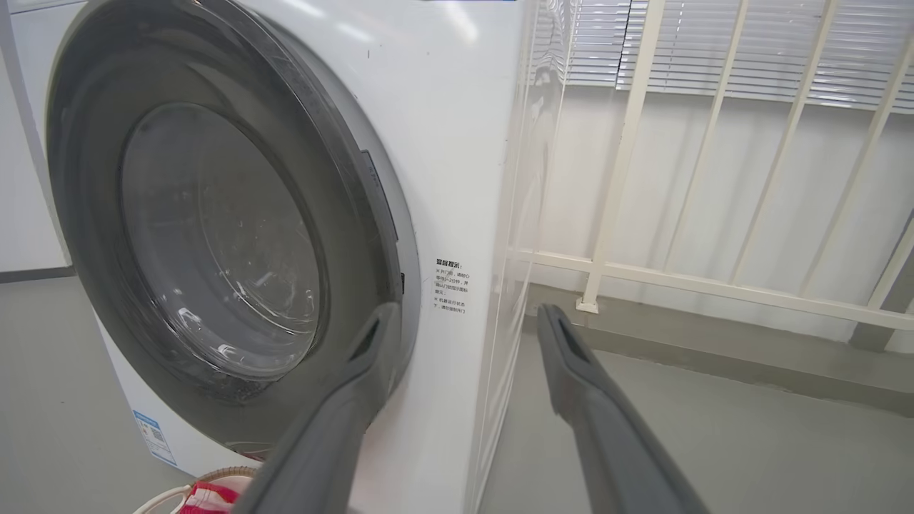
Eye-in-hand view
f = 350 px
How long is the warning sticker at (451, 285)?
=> 47 mm
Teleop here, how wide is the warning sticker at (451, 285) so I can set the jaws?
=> 32 mm
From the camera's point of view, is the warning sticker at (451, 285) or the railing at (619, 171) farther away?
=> The railing
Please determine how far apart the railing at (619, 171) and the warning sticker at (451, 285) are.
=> 833 mm
